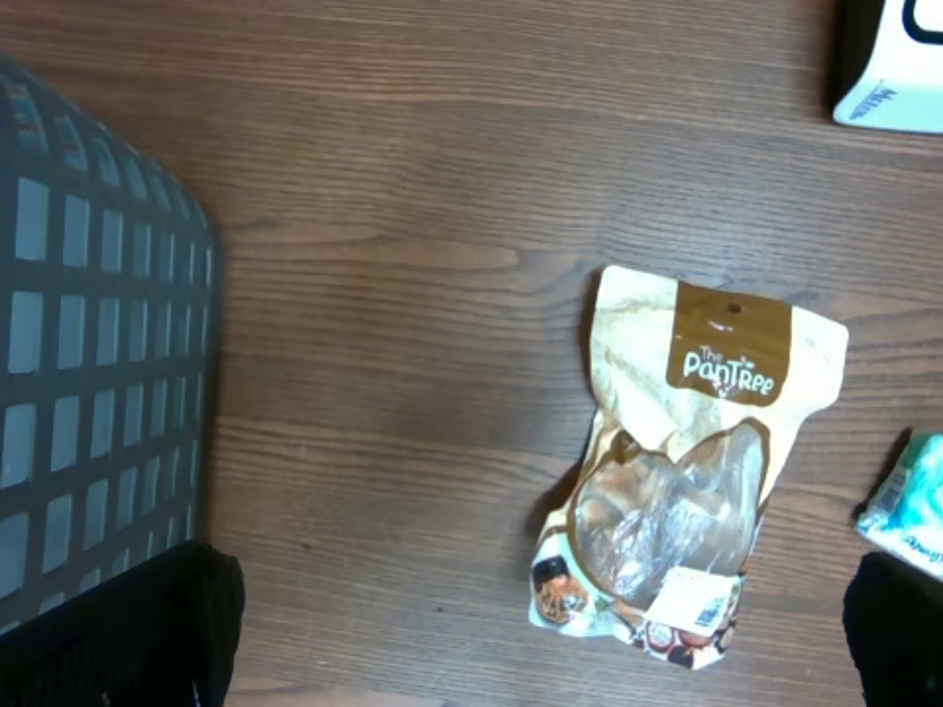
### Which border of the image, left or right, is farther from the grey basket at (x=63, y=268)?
right

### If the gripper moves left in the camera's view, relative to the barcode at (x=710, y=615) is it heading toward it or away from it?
away from it

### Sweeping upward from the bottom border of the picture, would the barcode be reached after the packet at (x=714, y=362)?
no

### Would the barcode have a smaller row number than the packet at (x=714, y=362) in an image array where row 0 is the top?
no

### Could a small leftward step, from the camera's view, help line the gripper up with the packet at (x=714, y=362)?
no

